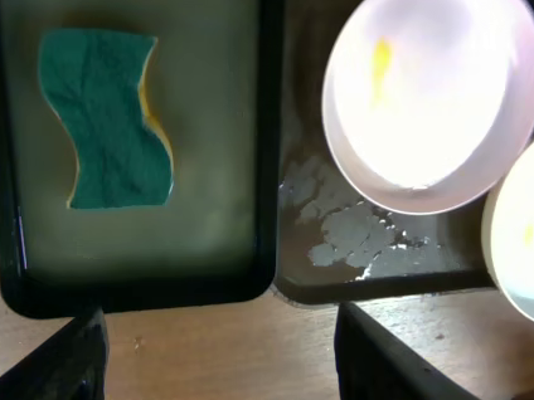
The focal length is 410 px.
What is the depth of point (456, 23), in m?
0.317
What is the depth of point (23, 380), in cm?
6.2
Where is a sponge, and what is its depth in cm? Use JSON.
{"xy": [108, 118], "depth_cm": 26.4}
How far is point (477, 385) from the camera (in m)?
0.405
